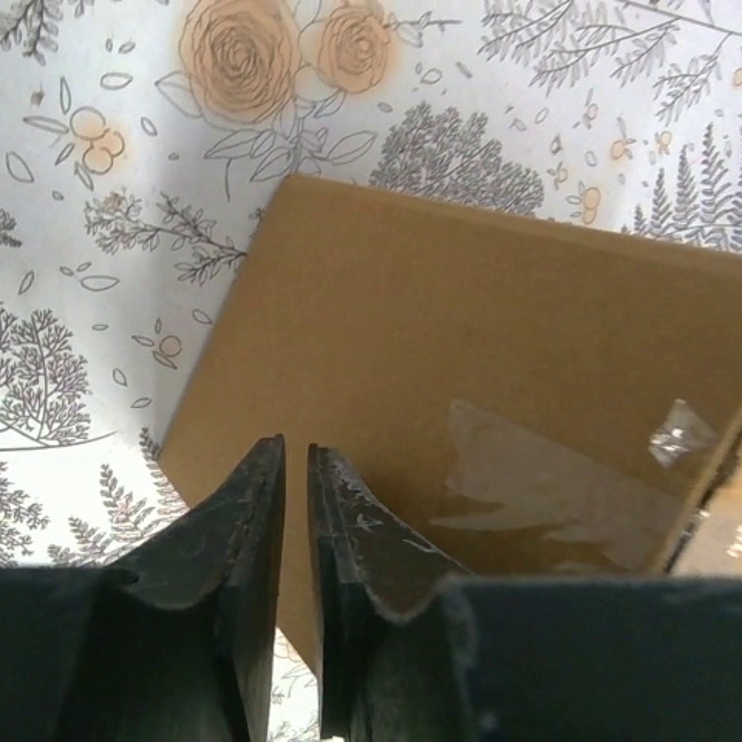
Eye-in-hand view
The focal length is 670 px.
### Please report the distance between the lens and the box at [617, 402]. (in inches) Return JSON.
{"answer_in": 4.6}

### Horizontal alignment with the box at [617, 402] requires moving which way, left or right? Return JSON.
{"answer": "right"}

